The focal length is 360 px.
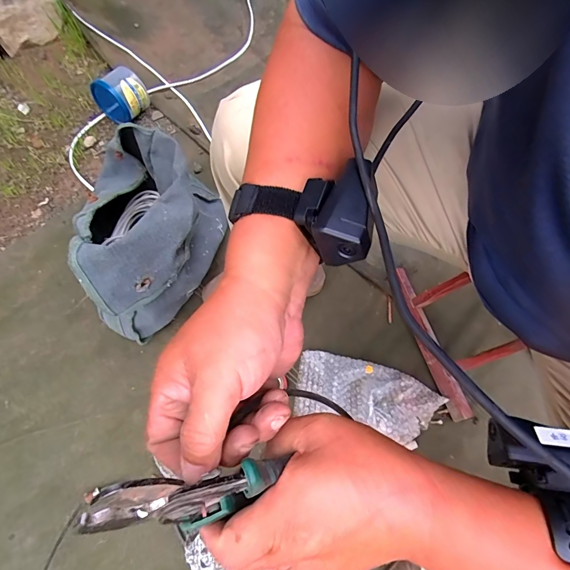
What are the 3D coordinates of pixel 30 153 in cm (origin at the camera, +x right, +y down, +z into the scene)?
(-69.4, -35.8, 97.1)

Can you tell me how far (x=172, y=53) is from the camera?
3.624ft

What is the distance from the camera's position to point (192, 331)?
206 mm

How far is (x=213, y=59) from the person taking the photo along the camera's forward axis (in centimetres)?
114.6

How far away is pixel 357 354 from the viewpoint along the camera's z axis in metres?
0.712

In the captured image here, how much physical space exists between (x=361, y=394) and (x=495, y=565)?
505mm

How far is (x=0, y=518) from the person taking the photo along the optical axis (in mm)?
595

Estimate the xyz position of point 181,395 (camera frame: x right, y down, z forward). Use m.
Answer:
(-0.060, 0.064, 0.208)

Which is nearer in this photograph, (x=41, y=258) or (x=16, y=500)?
(x=16, y=500)

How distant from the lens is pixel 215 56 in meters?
1.143

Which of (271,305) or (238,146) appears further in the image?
(238,146)

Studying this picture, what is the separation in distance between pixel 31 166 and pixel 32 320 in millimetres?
459

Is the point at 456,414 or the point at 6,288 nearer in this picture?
the point at 456,414

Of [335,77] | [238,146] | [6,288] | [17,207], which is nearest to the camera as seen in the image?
[335,77]

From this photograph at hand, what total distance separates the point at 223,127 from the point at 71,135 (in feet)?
2.966

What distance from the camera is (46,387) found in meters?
0.698

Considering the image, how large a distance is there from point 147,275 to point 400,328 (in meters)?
0.484

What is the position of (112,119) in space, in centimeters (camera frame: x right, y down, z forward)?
(-49.3, -47.1, 101.7)

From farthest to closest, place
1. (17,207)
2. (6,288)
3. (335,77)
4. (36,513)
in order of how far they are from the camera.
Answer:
(17,207), (6,288), (36,513), (335,77)

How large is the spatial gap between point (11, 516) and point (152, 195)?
2.091 ft

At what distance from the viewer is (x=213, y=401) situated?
187mm

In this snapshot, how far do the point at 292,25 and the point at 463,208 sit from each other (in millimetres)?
232

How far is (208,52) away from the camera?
1.115 meters
